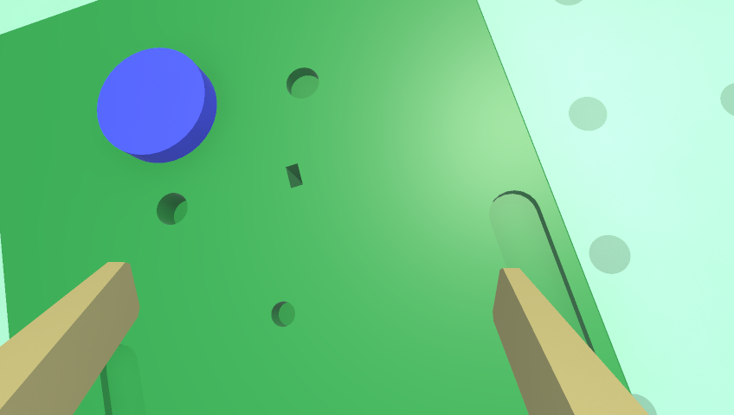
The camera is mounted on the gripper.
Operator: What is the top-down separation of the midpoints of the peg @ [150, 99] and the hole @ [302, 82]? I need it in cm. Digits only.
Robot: 5
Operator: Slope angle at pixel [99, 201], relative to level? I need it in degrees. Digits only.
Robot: 0
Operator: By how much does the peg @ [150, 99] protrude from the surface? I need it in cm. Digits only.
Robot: 1
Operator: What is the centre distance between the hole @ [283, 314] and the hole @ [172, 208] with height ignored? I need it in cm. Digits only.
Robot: 6
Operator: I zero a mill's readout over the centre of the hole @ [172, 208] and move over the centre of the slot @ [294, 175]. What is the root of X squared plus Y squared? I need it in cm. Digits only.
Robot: 5
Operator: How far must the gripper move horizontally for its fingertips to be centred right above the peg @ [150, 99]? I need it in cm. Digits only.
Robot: 10
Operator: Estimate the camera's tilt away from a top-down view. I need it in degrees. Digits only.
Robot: 14
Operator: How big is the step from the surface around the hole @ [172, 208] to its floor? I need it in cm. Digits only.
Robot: 1
